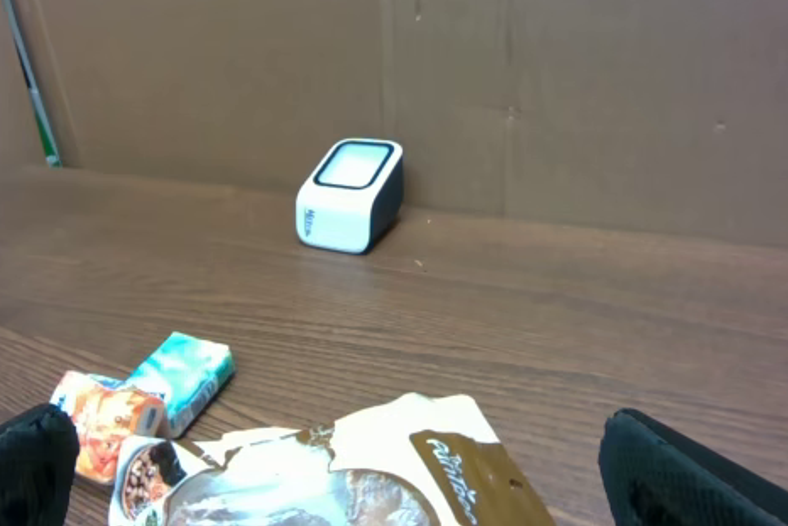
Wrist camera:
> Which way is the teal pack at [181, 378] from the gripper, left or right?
left
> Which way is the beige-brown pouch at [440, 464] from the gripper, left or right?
right
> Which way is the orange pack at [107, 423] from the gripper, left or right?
left
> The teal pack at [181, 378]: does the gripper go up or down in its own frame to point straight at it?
down
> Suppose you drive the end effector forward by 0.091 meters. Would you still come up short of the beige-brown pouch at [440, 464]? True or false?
true
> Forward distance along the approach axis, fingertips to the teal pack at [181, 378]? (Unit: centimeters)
about 22.3 centimeters
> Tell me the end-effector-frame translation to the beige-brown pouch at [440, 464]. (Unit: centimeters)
right by 5.1 centimeters, down by 15.7 centimeters and forward by 13.8 centimeters
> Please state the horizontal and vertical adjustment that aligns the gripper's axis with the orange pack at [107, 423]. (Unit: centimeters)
left by 13.7 centimeters and down by 16.1 centimeters
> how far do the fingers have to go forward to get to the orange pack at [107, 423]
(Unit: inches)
about 6.7 inches
